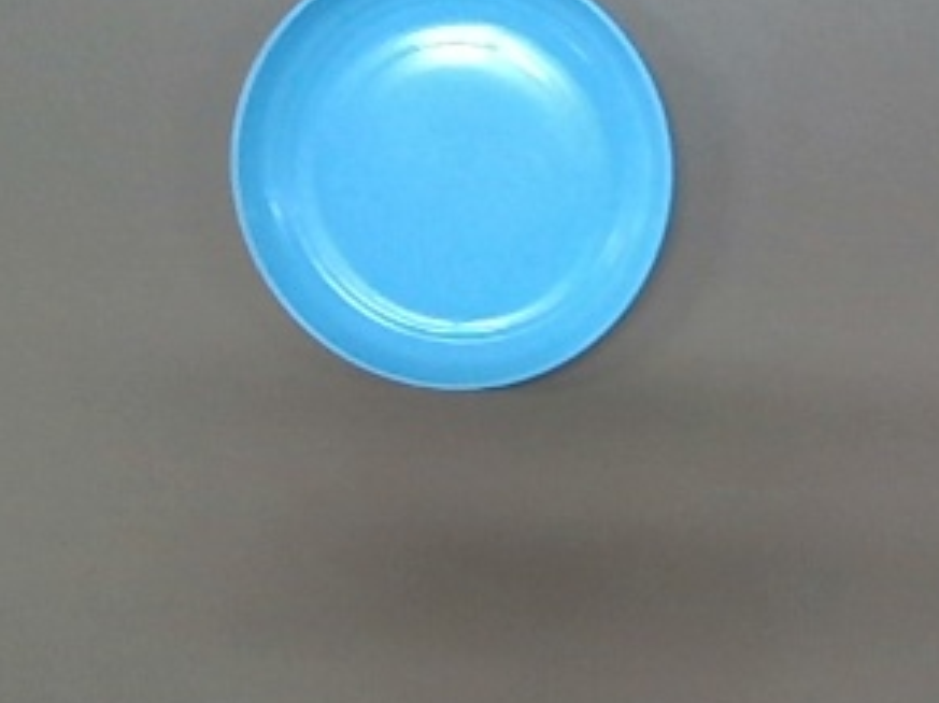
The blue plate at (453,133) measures 19.6 cm across.
